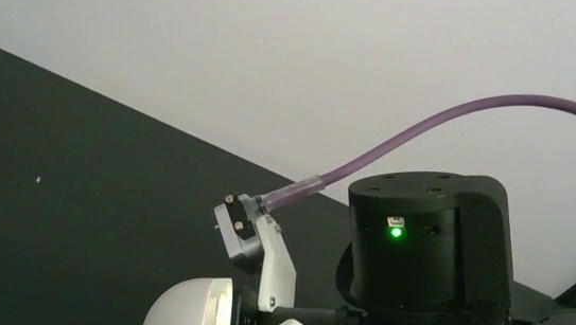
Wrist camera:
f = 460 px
In camera coordinates, the spot at pixel <528, 89> has a depth of 26 in.
Looking through the camera, the spot at pixel <193, 180> is about 21 in away.
The spot at pixel <248, 24> lies at roughly 22 in from the camera.
The spot at pixel <531, 308> and the spot at pixel <247, 96> differ in depth, and the closer of them is the spot at pixel <247, 96>.
In this image, the depth of the spot at pixel <13, 193> is roughly 14 in.
